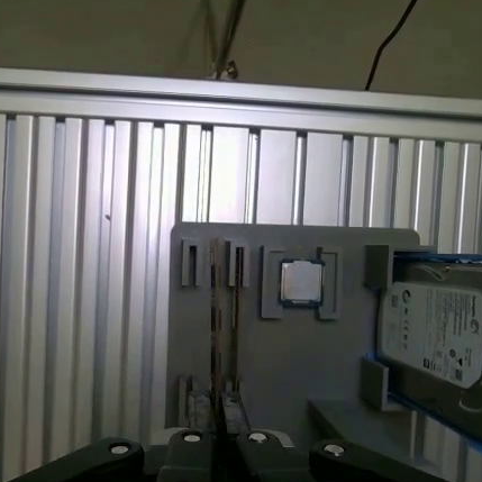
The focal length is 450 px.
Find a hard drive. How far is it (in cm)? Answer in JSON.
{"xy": [457, 318], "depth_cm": 26.8}
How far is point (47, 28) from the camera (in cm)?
104.9
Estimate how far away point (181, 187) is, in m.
0.364
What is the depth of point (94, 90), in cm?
35.7
